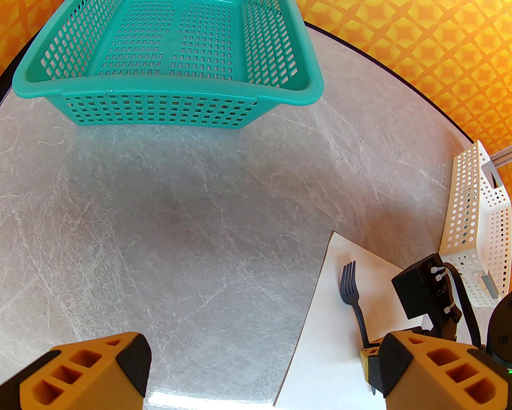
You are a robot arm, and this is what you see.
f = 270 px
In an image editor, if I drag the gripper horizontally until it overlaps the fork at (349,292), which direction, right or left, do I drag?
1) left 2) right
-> 2
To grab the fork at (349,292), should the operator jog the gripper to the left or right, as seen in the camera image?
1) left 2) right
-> 2
